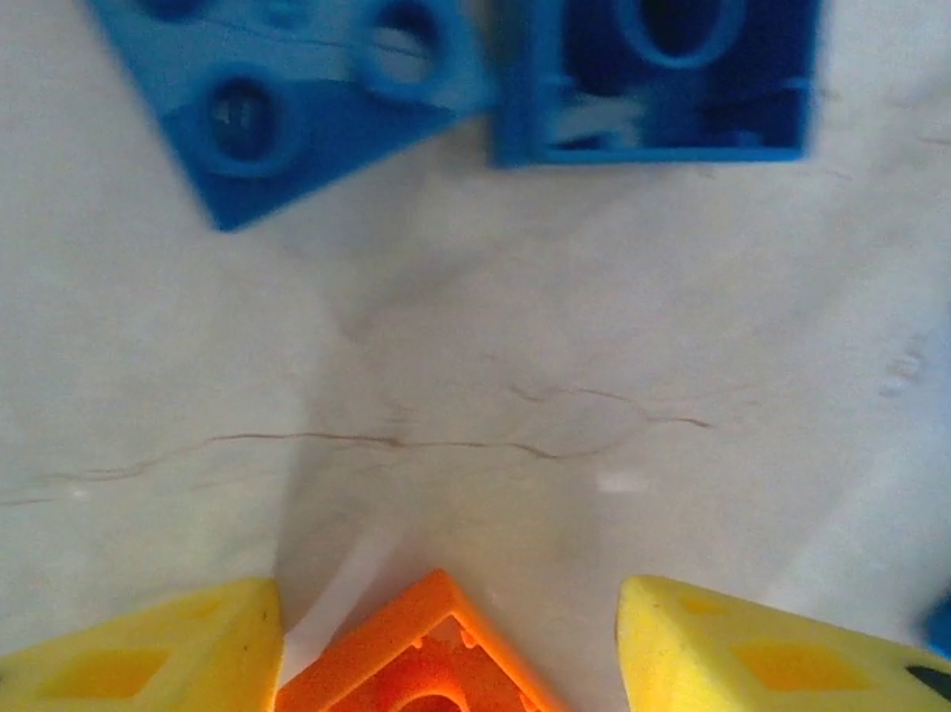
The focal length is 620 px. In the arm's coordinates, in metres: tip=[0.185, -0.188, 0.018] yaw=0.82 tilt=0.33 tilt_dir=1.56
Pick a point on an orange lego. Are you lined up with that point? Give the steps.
Orange lego: pixel (419, 700)
Going straight down, the gripper lands at: (448, 608)
Gap right in the picture ≈ -0.006 m
Gap up in the picture ≈ -0.014 m
Picture right, in the arm's axes = (cos(yaw), sin(yaw)) = (cos(0.82), sin(0.82)) = (0.682, 0.731)
Picture up, in the arm's axes = (-sin(yaw), cos(yaw)) = (-0.731, 0.682)
Move = gap right × picture right + gap up × picture up = -0.006 × (0.682, 0.731) + (-0.014) × (-0.731, 0.682) = (0.006, -0.014) m
Goal = tip + move = (0.185, -0.188) + (0.006, -0.014) = (0.191, -0.202) m
Length of the move = √(0.006² + (-0.014)²) = 0.015 m
Lined up (within 0.02 m)? 0.015 < 0.02, so yes
